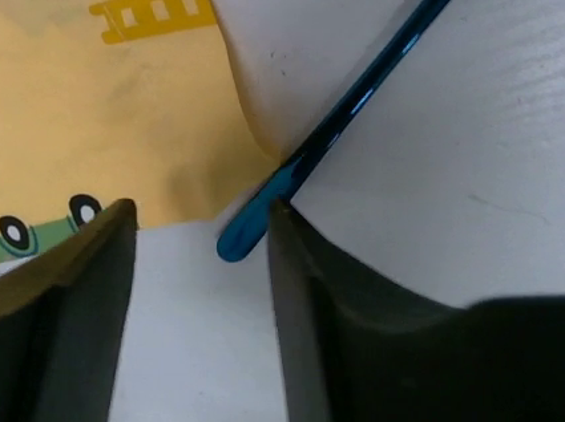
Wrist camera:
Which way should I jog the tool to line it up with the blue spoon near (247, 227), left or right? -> right
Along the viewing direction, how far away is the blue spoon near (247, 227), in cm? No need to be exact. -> 17
